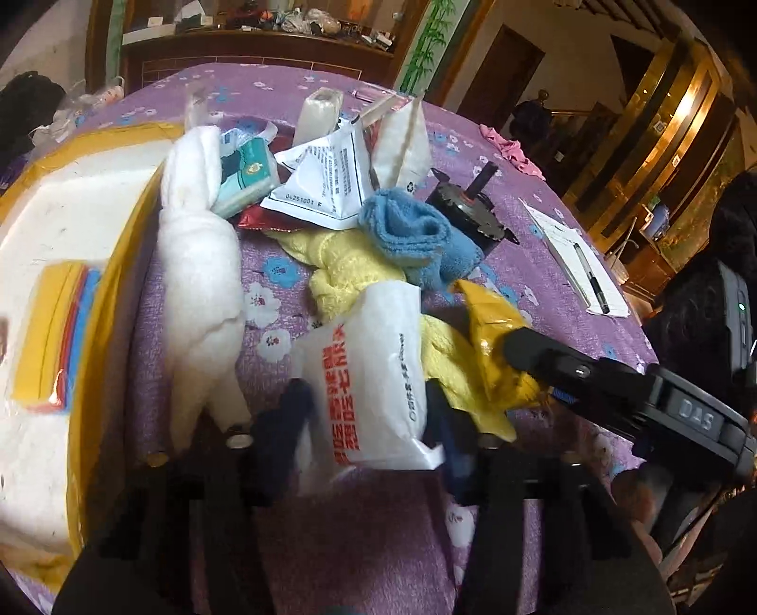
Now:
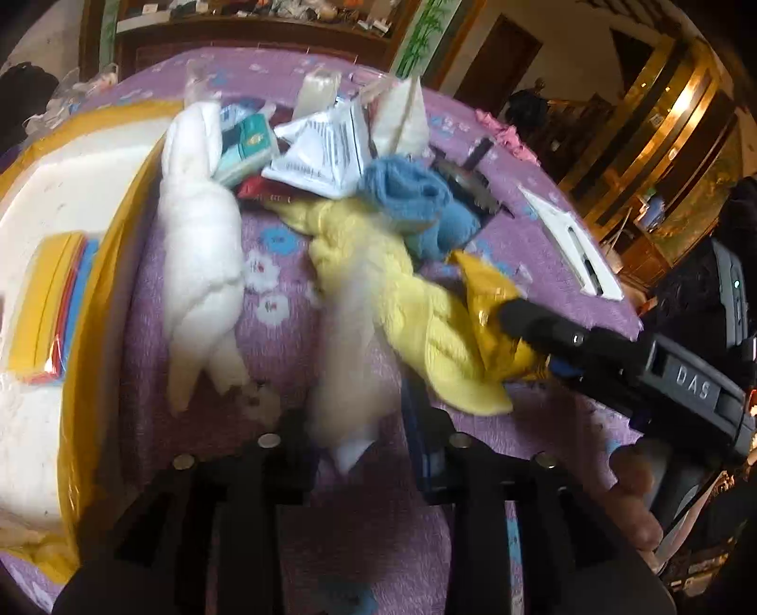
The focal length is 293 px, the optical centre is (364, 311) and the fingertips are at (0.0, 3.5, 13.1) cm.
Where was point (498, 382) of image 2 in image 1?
[501, 412]
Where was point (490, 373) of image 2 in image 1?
[493, 405]
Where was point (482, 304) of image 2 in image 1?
[486, 334]
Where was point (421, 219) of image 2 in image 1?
[422, 256]
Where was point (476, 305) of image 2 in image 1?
[479, 335]
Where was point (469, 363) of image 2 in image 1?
[471, 397]
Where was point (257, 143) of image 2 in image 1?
[257, 172]
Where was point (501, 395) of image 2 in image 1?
[504, 424]
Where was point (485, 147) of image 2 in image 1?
[489, 172]
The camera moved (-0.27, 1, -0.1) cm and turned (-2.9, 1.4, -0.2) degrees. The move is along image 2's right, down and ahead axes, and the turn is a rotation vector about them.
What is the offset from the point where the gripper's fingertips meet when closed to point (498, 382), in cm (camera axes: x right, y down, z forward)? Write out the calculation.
In image 1: (501, 412)
Lens distortion: too large to triangulate
Depth ≈ 13.7 cm
Right of the camera ≈ 6.9 cm
Down from the camera ≈ 3.7 cm
Offset = (right, down, depth) - fingertips = (6.9, 3.7, 13.7) - (0.0, 3.5, 13.1) = (6.9, 0.2, 0.6) cm
Is that point where the fingertips would close? no
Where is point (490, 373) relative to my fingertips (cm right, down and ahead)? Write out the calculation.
In image 1: (493, 405)
Lens distortion: too large to triangulate
Depth ≈ 12.9 cm
Right of the camera ≈ 6.0 cm
Down from the camera ≈ 3.0 cm
Offset = (right, down, depth) - fingertips = (6.0, 3.0, 12.9) - (0.0, 3.5, 13.1) = (6.0, -0.5, -0.2) cm
Is that point where the fingertips would close? no
